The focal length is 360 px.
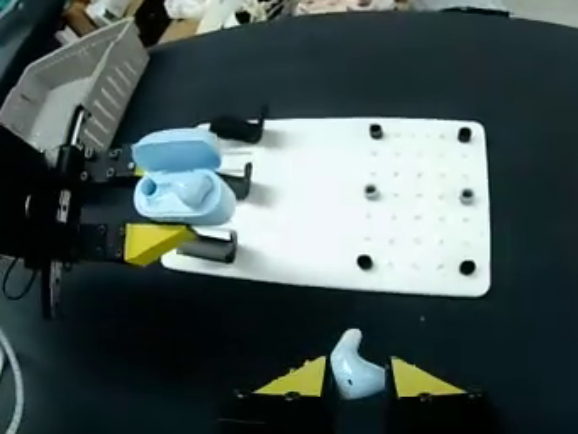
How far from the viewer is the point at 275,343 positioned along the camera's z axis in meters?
0.287

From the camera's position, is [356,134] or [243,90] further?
[243,90]

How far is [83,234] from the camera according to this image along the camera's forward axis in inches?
7.21

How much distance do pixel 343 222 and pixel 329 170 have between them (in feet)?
0.170

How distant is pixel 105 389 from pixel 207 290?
177 mm

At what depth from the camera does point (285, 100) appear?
1.218ft

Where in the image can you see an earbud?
[346,365]

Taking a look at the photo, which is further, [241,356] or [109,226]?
[241,356]

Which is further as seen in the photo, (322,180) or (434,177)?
(322,180)

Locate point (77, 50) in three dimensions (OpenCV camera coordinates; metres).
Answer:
(-0.380, -0.280, 0.491)

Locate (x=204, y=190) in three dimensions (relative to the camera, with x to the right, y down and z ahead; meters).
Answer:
(-0.041, -0.012, 0.167)

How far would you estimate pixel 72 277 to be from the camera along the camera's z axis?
0.391 metres

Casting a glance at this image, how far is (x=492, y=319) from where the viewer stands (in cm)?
23.8

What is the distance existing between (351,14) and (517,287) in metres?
0.370

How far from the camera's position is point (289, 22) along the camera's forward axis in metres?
0.423

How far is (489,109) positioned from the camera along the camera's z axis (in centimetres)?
29.7

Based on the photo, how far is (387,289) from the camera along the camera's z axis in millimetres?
265

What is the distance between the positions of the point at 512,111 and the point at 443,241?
159 mm
